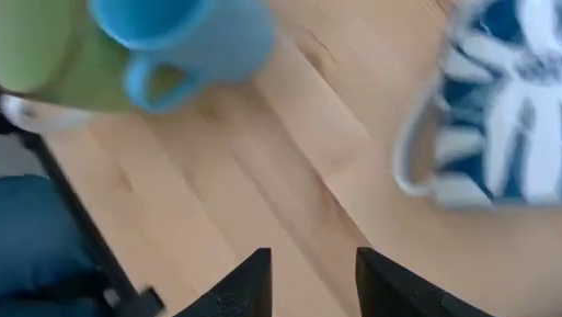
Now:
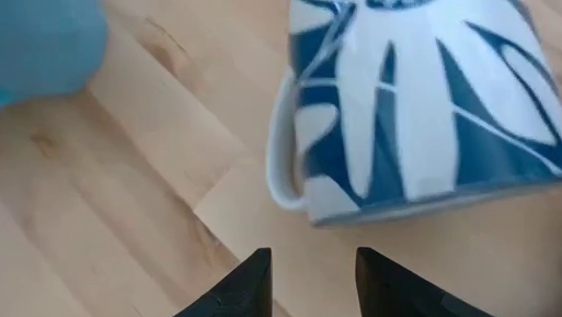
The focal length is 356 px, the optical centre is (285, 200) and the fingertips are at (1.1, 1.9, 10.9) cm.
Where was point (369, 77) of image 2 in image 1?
[510, 120]
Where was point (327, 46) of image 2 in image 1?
[484, 94]
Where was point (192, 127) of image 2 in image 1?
[332, 119]
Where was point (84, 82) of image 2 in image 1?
[251, 76]
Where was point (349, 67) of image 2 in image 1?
[500, 111]
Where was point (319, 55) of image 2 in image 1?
[470, 96]
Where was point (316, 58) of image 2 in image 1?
[466, 97]
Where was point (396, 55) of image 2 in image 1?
[535, 114]
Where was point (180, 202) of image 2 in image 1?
[314, 174]
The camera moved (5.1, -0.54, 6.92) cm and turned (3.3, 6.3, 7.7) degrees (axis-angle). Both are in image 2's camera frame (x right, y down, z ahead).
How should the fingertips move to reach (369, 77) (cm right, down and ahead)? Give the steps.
Match in image 1: (510, 120)
Lens distortion: small
Corrected for the turn = (510, 120) rotated by (-3.3, -6.3, -7.7) degrees = (446, 120)
Disparity in x = 446 − 369 = 77 px
Pixels from centre = 446 − 285 = 161 px
Depth = (focal length × move right − pixels from centre × move ahead) ÷ disparity = (356 × 5.1 − 161 × 6.92) ÷ 77 = (1815.6 − 1114.12) ÷ 77 = 701.48 ÷ 77 = 9.1 cm
Right of the camera = (x − centre x) × depth ÷ focal length = (369 − 285) × 9.1 ÷ 356 = 2.1 cm
Down from the camera = (y − centre y) × depth ÷ focal length = (77 − 200) × 9.1 ÷ 356 = -3.1 cm
From the fingertips = (right, down, depth) − fingertips = (2.1, -3.1, 9.1) − (1.1, 1.9, 10.9) = (1.0, -5.0, -1.8) cm
If I closed now, would that point be between the fingertips? no
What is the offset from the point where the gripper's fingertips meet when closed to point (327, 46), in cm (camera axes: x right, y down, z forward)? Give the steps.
Match in image 1: (484, 94)
Lens distortion: small
Corrected for the turn = (484, 94) rotated by (-3.3, -6.3, -7.7) degrees = (419, 99)
Disparity in x = 419 − 327 = 92 px
Pixels from centre = 419 − 285 = 134 px
Depth = (focal length × move right − pixels from centre × move ahead) ÷ disparity = (356 × 5.1 − 134 × 6.92) ÷ 92 = (1815.6 − 927.28) ÷ 92 = 888.32 ÷ 92 = 9.7 cm
Right of the camera = (x − centre x) × depth ÷ focal length = (327 − 285) × 9.7 ÷ 356 = 1.1 cm
Down from the camera = (y − centre y) × depth ÷ focal length = (46 − 200) × 9.7 ÷ 356 = -4.2 cm
From the fingertips = (right, down, depth) − fingertips = (1.1, -4.2, 9.7) − (1.1, 1.9, 10.9) = (0.0, -6.1, -1.2) cm
If I closed now, would that point be between the fingertips? no
